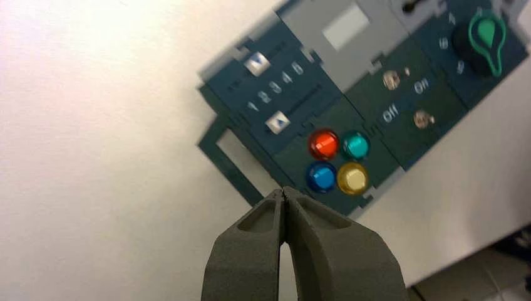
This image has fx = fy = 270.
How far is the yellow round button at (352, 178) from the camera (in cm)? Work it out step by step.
Actual size ≈ 3.3 cm
Endpoints: (352, 162), (352, 194)
Apparent size = 194 − 162 = 32 px
Depth = focal length × actual size / apparent size = 270 × 3.3 / 32 = 27.8 cm
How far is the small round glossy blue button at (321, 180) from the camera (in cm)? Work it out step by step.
Actual size ≈ 3.1 cm
Endpoints: (321, 162), (321, 192)
Apparent size = 192 − 162 = 30 px
Depth = focal length × actual size / apparent size = 270 × 3.1 / 30 = 27.9 cm
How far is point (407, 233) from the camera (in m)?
0.38
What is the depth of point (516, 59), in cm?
30.2
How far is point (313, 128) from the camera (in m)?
0.28
